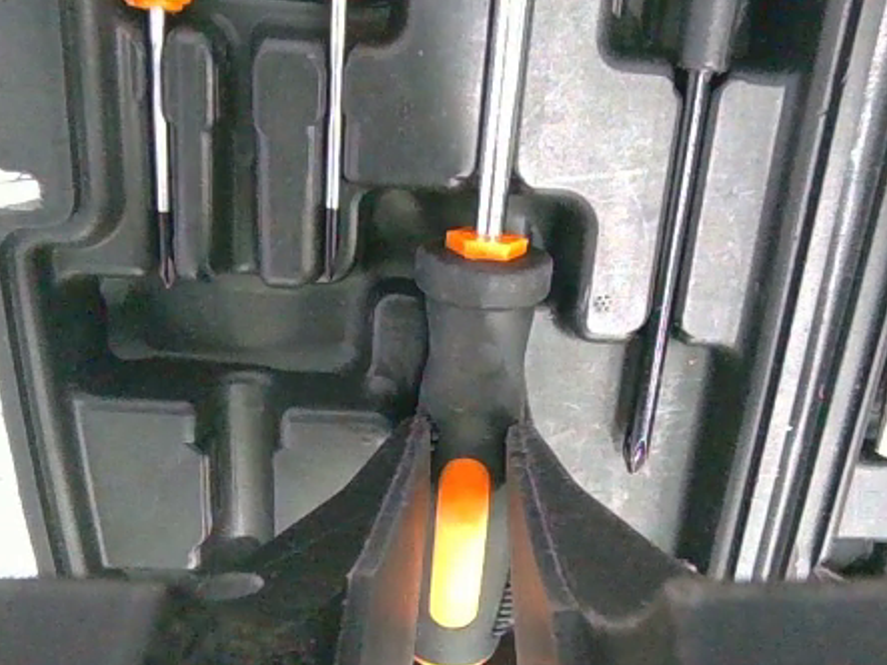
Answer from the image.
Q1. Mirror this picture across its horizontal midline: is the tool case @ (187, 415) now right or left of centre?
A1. left

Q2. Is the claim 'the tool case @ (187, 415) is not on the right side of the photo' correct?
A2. yes

